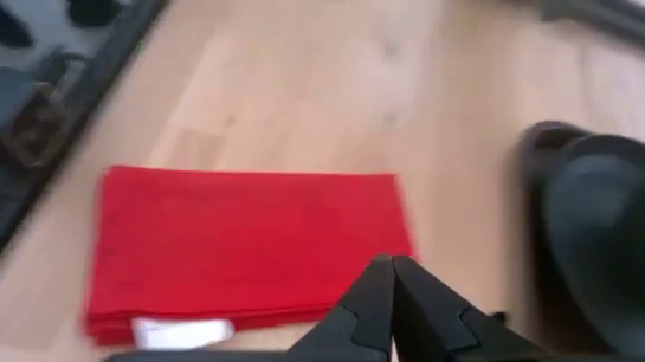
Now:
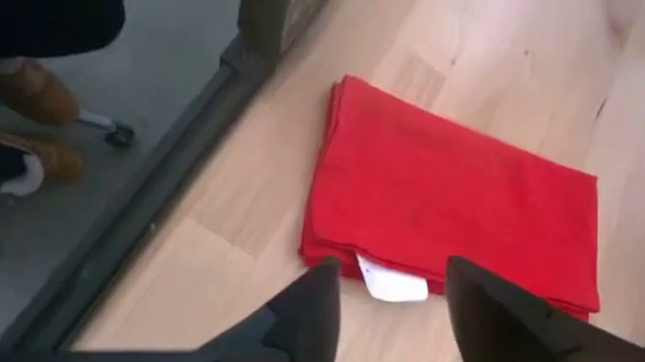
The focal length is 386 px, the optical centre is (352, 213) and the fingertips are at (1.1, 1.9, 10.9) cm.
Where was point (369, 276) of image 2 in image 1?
[157, 333]
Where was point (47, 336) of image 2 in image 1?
out of view
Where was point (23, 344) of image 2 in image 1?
out of view
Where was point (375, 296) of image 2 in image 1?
[164, 349]
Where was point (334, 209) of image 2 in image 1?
[112, 285]
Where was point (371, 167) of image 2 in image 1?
[150, 237]
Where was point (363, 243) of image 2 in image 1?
[149, 306]
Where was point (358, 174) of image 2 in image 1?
[136, 247]
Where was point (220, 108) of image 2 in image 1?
out of view
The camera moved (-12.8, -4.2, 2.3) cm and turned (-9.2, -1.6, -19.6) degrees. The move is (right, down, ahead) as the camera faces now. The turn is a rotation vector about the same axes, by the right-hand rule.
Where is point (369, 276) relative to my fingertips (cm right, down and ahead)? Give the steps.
Same point in image 1: (157, 333)
Lens distortion: small
Corrected for the turn = (157, 333) rotated by (9.2, 1.6, 19.6) degrees = (157, 201)
Shift in x = 157 − 369 = -212 px
Pixels from centre = 157 − 352 = -195 px
Depth = (focal length × move right − pixels from centre × move ahead) / shift = (386 × (-12.8) − (-195) × 2.3) / (-212) = (-4940.8 − (-448.5)) / (-212) = -4492.3 / (-212) = 21.2 cm
Right of the camera = (x − centre x) × depth / focal length = (369 − 352) × 21.2 / 386 = 0.9 cm
Down from the camera = (y − centre y) × depth / focal length = (276 − 213) × 21.2 / 386 = 3.5 cm
Offset = (right, down, depth) − fingertips = (0.9, 3.5, 21.2) − (1.1, 1.9, 10.9) = (-0.2, 1.6, 10.3) cm
Between the fingers? no
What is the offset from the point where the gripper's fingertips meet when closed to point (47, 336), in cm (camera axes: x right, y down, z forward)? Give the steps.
Same point in image 1: out of view, so can't triangulate
Depth ≈ 16.2 cm
Right of the camera ≈ -13.0 cm
Down from the camera ≈ 5.2 cm
Offset = (right, down, depth) − fingertips = (-13.0, 5.2, 16.2) − (1.1, 1.9, 10.9) = (-14.1, 3.3, 5.3) cm
Between the fingers? no
